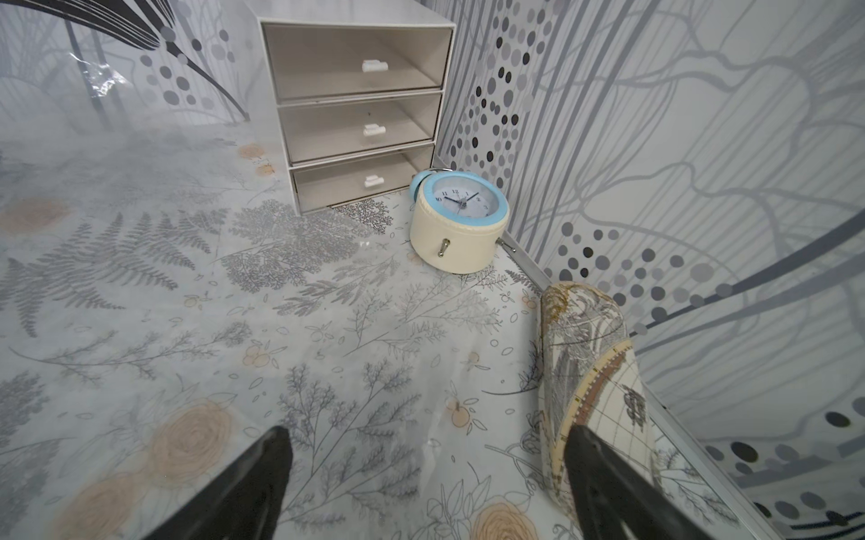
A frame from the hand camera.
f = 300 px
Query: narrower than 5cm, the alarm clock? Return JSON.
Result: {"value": false}
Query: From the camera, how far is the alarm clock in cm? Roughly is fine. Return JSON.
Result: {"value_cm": 27}
